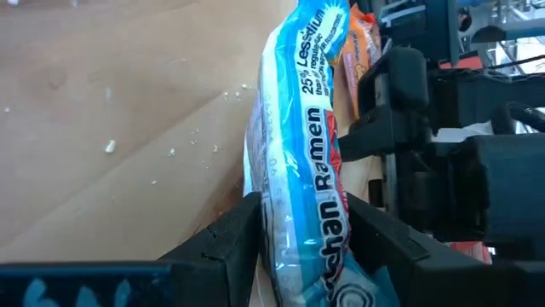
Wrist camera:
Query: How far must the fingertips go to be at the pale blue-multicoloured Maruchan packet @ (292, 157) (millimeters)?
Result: 38 millimeters
